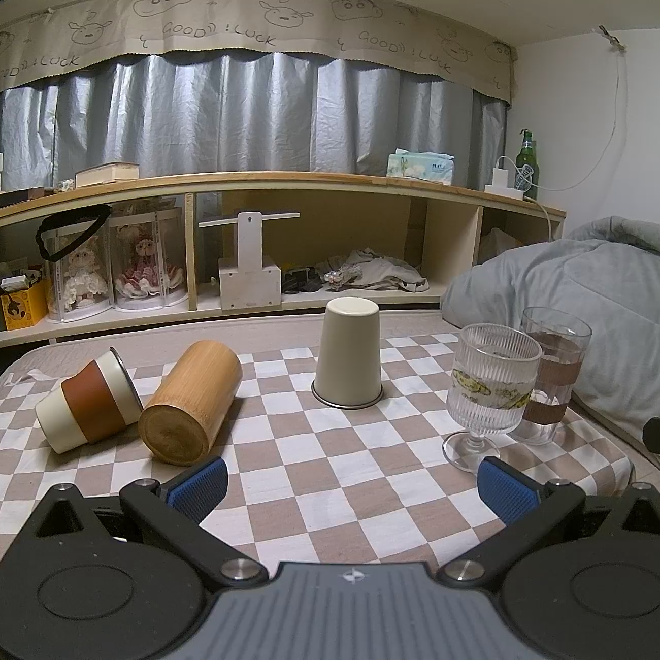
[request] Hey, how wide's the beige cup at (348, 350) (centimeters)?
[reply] 6.5 centimeters.
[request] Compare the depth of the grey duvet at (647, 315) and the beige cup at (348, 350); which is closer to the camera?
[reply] The beige cup.
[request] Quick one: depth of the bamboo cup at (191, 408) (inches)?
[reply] 11.2 inches.
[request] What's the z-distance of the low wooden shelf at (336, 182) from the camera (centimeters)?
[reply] 71.0 centimeters.
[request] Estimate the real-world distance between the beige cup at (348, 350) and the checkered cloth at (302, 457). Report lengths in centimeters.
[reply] 11.8 centimeters.
